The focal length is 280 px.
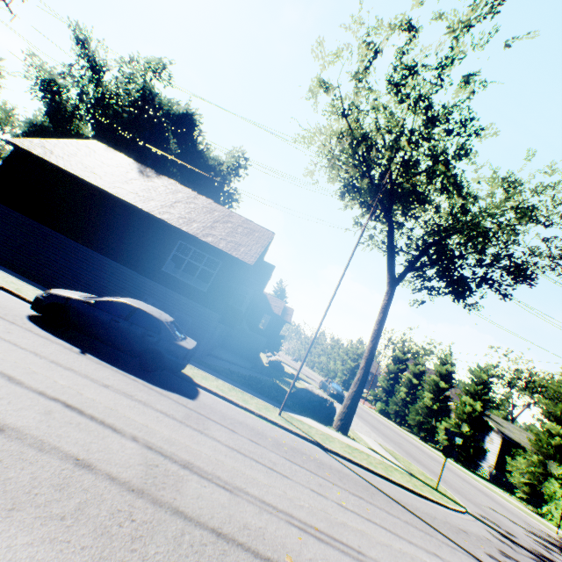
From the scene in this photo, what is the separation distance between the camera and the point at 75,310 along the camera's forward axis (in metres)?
8.28

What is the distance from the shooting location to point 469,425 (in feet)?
95.3

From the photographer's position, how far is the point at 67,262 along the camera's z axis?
16.0m

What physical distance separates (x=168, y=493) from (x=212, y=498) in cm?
74

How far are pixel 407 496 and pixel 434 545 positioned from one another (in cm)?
301

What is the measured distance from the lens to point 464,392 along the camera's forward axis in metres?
30.9

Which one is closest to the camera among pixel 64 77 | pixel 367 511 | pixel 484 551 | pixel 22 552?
pixel 22 552

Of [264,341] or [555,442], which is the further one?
[264,341]

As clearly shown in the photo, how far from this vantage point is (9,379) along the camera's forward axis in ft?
15.2

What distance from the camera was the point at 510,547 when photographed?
30.3ft

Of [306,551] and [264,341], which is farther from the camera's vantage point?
[264,341]

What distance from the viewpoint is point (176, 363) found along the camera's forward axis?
8711 mm

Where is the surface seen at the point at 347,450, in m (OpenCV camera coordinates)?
(2.53, 6.47, 10.70)

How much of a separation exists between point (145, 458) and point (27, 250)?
1729 cm

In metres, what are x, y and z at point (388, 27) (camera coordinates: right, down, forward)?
(4.82, -11.36, 12.60)

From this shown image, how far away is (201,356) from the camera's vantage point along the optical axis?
2003 cm

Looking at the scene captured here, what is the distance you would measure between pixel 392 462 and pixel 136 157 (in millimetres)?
43187

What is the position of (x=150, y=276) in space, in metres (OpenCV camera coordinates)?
(-7.61, -0.28, 16.41)

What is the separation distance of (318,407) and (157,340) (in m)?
10.7

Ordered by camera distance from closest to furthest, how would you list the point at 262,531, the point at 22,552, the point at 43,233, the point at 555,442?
the point at 22,552 < the point at 262,531 < the point at 43,233 < the point at 555,442

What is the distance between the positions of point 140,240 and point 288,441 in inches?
545

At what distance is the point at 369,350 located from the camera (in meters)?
15.1

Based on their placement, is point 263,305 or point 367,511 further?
point 263,305
